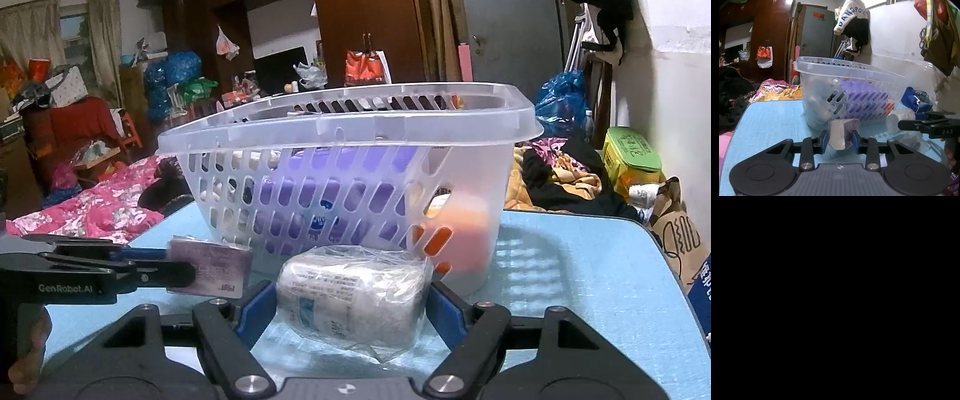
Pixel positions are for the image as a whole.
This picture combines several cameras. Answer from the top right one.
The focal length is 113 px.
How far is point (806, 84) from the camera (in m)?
0.18
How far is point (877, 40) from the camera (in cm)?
107.2
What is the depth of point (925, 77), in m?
0.65
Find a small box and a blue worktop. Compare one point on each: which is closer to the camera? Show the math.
Small box: at (844, 134), depth ≈ 15.0 cm
Blue worktop: at (771, 120), depth ≈ 21.3 cm
Depths: 15.0 < 21.3
Answer: small box
